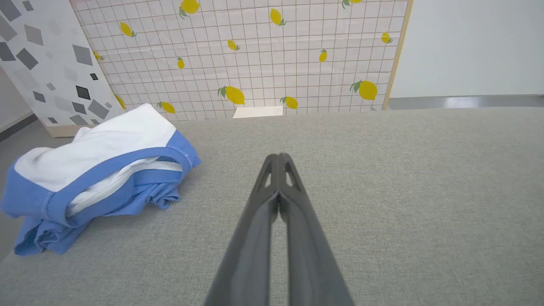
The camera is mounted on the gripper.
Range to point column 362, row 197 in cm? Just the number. 25.2
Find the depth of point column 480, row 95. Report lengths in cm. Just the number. 105.3
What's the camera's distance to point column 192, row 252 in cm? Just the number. 21.8
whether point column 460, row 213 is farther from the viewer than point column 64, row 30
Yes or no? No.
